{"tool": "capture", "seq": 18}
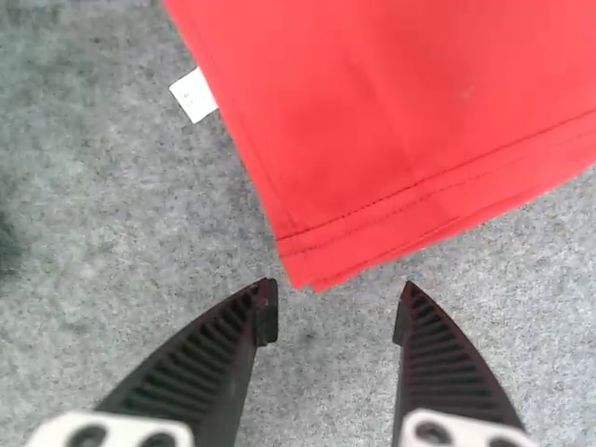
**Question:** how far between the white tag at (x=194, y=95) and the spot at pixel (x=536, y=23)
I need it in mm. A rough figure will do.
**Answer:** 116

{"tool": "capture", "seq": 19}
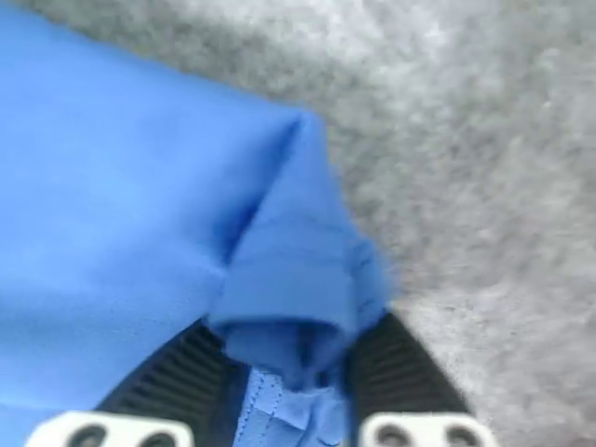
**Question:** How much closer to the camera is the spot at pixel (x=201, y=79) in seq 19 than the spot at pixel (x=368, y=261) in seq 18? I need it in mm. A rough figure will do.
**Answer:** 61

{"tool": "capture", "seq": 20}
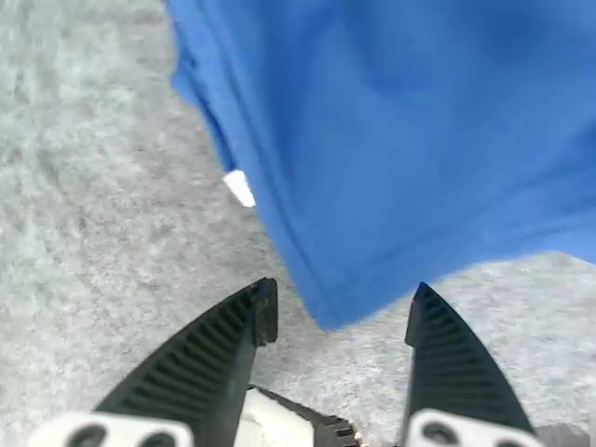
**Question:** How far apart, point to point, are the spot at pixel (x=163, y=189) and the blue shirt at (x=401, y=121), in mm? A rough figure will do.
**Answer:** 117

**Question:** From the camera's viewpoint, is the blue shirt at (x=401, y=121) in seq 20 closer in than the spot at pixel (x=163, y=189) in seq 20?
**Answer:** Yep.

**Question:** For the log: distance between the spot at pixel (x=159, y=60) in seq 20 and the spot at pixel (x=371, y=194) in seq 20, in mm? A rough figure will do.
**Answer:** 101

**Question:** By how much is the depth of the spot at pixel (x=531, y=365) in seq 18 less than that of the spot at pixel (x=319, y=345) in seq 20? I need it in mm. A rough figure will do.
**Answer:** 46

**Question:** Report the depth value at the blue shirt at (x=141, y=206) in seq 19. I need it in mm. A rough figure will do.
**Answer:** 96

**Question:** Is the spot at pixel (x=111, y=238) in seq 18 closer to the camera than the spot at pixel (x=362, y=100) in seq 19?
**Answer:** Nope.

